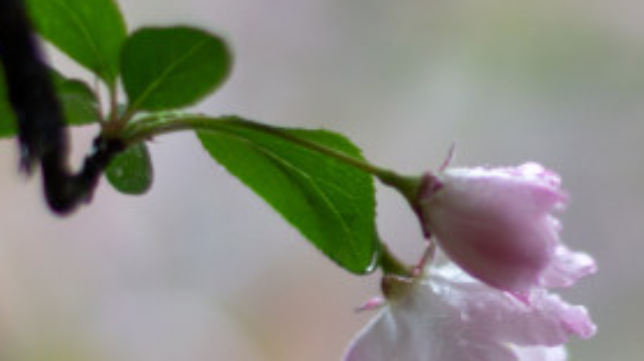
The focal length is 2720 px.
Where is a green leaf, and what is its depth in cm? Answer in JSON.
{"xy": [302, 183], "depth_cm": 39.2}
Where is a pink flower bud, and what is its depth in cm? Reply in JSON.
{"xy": [501, 225], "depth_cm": 39.4}
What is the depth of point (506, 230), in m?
0.394
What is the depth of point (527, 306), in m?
0.409
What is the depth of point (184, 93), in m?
0.394
